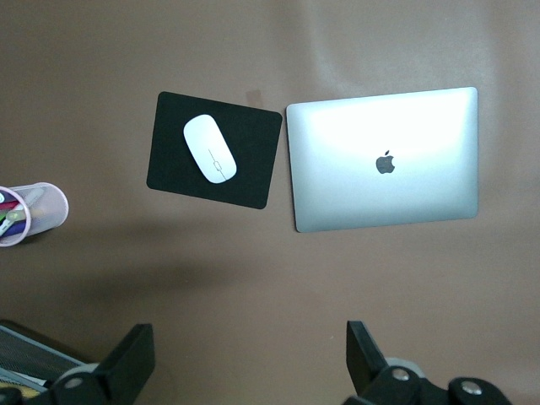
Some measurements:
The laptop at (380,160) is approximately 21.0cm in width.
